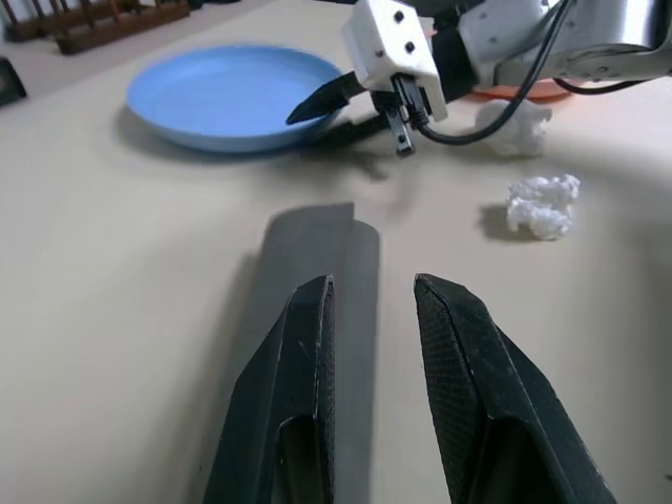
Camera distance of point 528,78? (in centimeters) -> Somewhere near 25.9cm.
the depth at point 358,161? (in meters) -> Depth: 0.325m.
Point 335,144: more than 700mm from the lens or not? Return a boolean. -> false
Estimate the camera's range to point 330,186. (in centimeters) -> The camera is 30.0cm from point 330,186.
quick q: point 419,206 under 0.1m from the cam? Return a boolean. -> false
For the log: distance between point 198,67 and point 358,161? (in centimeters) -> My estimate is 22.8cm.
